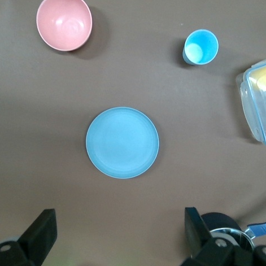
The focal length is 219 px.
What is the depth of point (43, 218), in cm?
13.3
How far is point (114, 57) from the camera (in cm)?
59.3
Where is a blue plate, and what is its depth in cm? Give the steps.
Pixel: (121, 143)
Endpoints: (86, 142), (159, 142)
Span in pixels = 159 − 86 = 73 px
Real span ≈ 20.4 cm
Distance = focal length × real span / span in pixels = 219 × 20.4 / 73 = 61.2 cm
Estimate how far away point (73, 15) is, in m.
0.563
